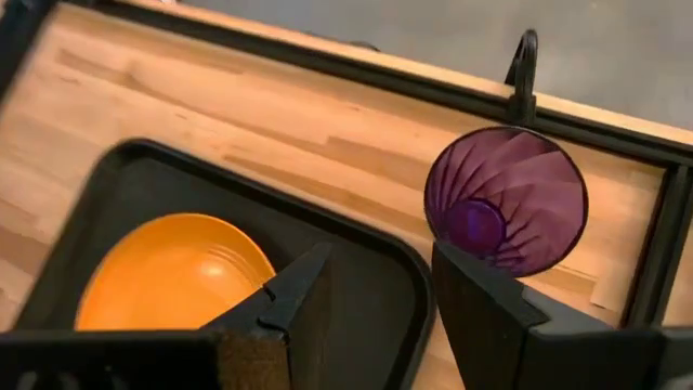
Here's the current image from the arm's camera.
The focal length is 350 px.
the point at (172,152) z-depth (centimetres) ... 42.4
the point at (433,317) camera range (centimetres) ... 33.1
viewer distance to the point at (668,251) (centimetres) ... 30.5
sensor-to-point at (335,317) distance (centimetres) ... 36.4
straight-line distance the point at (147,50) to the point at (604,250) (centimetres) ... 61.2
depth at the point at (282,206) (centimetres) ... 39.0
